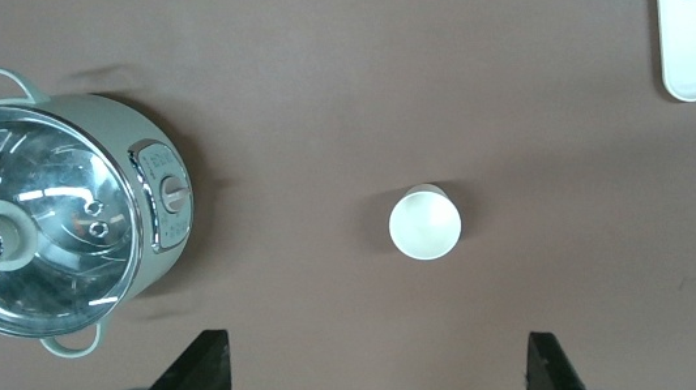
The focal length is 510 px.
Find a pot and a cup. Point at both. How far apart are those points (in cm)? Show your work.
Pot: pixel (90, 202), depth ≈ 53.1 cm
Cup: pixel (425, 222), depth ≈ 53.4 cm
Gap in the image plane ≈ 35.4 cm
Depth gap = 53.4 − 53.1 = 0.3 cm
Straight-line distance = √(gap in the image plane² + depth gap²) = √(35.4² + 0.3²) = 35.4 cm
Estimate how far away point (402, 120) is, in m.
0.61
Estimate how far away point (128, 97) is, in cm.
60.9
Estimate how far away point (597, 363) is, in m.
0.66
